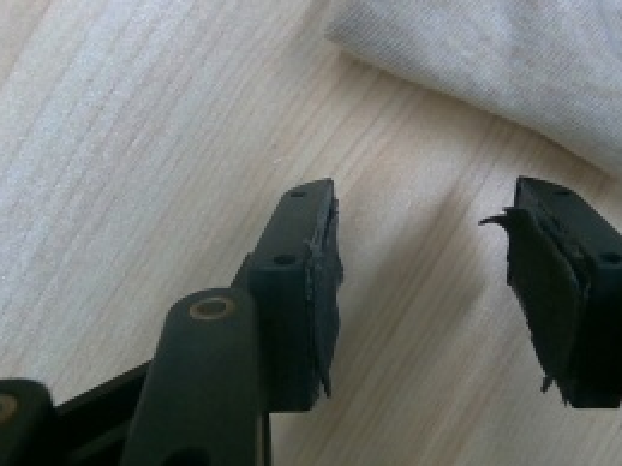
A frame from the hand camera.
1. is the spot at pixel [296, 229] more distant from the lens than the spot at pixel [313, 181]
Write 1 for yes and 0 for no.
0
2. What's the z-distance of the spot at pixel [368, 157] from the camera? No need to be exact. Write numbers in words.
one hundred sixteen millimetres
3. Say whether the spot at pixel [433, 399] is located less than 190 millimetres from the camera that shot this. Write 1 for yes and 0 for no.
1
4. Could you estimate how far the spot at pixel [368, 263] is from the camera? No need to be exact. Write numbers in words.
one hundred sixteen millimetres
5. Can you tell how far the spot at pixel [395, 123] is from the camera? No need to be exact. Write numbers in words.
one hundred sixteen millimetres
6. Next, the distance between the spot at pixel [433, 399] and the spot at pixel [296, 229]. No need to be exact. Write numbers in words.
fifty-nine millimetres
